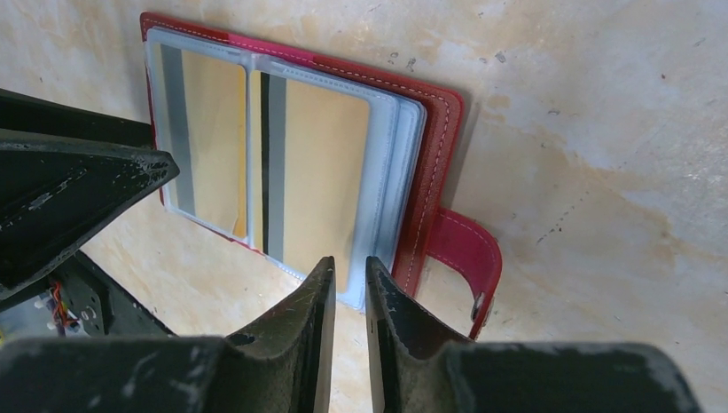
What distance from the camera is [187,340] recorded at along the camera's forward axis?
33mm

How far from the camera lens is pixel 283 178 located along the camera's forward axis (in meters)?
0.161

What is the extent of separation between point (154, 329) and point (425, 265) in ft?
0.885

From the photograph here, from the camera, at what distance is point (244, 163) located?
170mm

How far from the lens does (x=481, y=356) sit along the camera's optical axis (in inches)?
1.28

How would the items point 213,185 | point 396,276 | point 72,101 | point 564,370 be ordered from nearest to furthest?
point 564,370 < point 396,276 < point 213,185 < point 72,101

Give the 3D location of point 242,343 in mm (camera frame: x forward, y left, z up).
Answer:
(67, 22, -24)

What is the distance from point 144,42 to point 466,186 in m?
0.170

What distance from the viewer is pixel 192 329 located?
283 mm

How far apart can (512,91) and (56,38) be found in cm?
26.3

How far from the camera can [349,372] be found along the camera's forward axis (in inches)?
8.16

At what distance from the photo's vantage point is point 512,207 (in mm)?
128

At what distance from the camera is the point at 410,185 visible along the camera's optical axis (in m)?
0.133

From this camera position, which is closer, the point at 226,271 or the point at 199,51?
the point at 199,51

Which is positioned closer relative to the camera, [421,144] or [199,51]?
[421,144]

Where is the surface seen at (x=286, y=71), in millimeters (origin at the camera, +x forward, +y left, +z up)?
(140, 28, 49)

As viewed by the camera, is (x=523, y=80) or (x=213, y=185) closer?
(x=523, y=80)

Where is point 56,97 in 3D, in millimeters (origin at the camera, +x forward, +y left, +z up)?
(253, 207, 73)

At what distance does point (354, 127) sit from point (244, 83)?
0.172 feet

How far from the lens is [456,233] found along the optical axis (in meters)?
0.138

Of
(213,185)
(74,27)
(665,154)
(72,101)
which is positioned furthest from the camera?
(72,101)

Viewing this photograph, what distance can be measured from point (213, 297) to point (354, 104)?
0.179m
